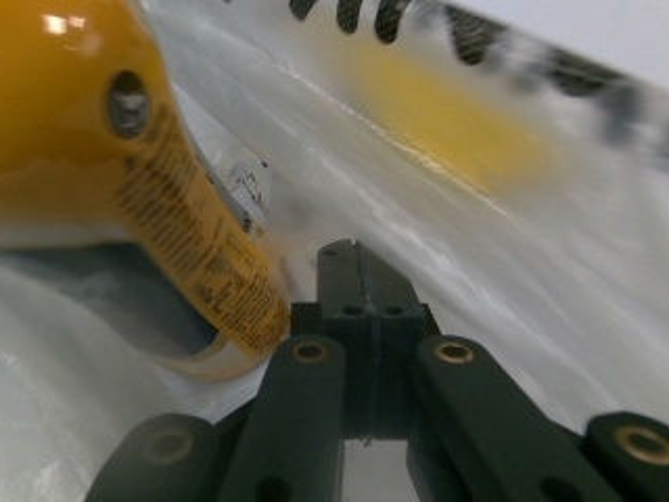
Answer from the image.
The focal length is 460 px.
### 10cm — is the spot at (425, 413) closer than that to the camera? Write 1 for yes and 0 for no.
1

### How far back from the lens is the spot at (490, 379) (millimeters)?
63mm.

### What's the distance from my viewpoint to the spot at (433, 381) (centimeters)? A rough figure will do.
6cm.

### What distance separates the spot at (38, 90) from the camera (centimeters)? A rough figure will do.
6cm.

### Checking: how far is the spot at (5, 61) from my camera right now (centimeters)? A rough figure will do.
6cm.

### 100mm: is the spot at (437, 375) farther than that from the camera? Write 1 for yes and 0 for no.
0

